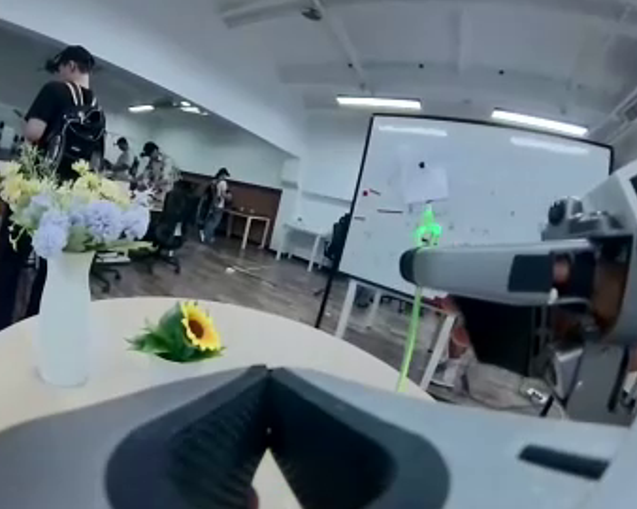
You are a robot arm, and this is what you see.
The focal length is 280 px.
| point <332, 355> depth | 0.79 m |
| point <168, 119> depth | 4.61 m |
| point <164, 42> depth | 2.27 m |
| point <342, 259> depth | 1.53 m |
